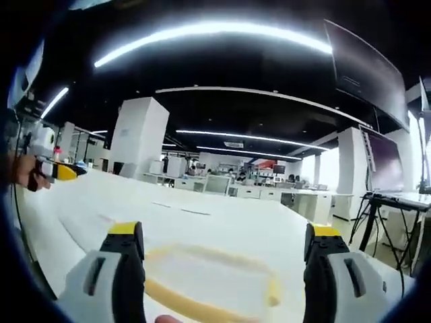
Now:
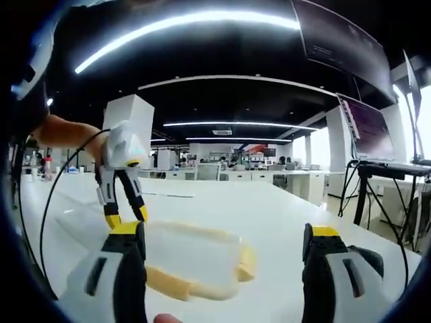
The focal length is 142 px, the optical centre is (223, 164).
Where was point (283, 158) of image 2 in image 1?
[292, 176]
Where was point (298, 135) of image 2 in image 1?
[308, 154]
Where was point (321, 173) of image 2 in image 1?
[329, 195]
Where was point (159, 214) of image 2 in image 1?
[179, 234]
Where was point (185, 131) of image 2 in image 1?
[197, 139]
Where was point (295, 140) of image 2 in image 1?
[305, 159]
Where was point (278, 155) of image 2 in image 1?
[287, 173]
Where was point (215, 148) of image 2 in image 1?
[225, 159]
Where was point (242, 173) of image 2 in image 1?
[251, 189]
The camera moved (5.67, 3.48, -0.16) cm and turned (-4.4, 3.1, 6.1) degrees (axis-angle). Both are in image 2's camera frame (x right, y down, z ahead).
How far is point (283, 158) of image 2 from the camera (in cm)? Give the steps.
Same point in image 1: (292, 176)
Lens distortion: too large to triangulate
Estimated depth: about 465.2 cm
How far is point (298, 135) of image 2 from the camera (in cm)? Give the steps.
Same point in image 1: (308, 154)
Lens distortion: too large to triangulate
Estimated depth: about 507.4 cm
